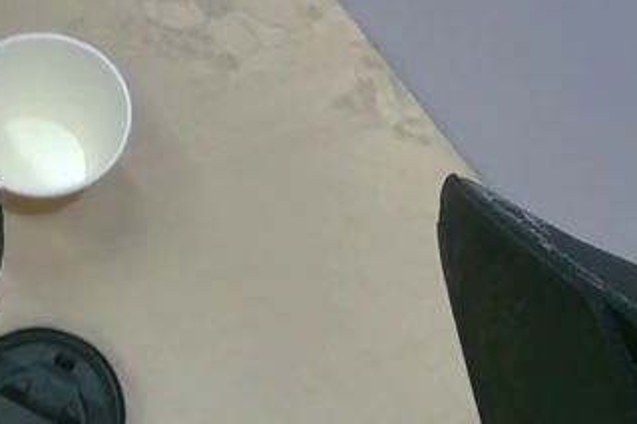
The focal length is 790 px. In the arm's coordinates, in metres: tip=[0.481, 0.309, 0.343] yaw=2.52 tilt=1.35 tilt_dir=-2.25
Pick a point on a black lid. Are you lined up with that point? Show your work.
Black lid: at (44, 419)
Spot straight below the gripper: (63, 388)
Offset right in the picture ≈ -0.008 m
Offset up in the picture ≈ -0.015 m
Picture right, in the arm's axes = (cos(yaw), sin(yaw)) = (cos(2.52), sin(2.52)) = (-0.813, 0.582)
Picture up, in the arm's axes = (-sin(yaw), cos(yaw)) = (-0.582, -0.813)
Move = offset right * picture right + offset up * picture up = -0.008 * (-0.813, 0.582) + (-0.015) * (-0.582, -0.813) = (0.015, 0.008) m
Goal = tip + move = (0.481, 0.309) + (0.015, 0.008) = (0.496, 0.317) m
Distance to move = sqrt(0.015^2 + 0.008^2) = 0.017 m
Lined up (within 0.02 m)? 0.017 < 0.02, so yes
